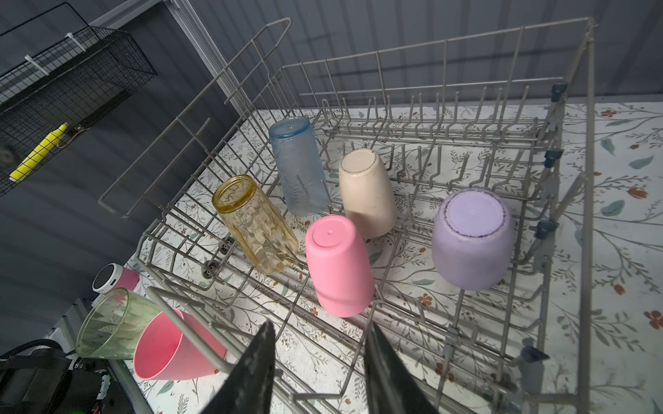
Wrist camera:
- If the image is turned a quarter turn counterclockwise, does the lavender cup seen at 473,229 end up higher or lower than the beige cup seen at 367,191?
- higher
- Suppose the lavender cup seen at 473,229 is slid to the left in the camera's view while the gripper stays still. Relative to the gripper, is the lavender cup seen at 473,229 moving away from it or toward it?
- toward it
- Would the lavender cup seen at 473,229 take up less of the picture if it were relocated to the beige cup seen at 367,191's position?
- yes
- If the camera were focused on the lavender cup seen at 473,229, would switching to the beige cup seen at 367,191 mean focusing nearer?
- no
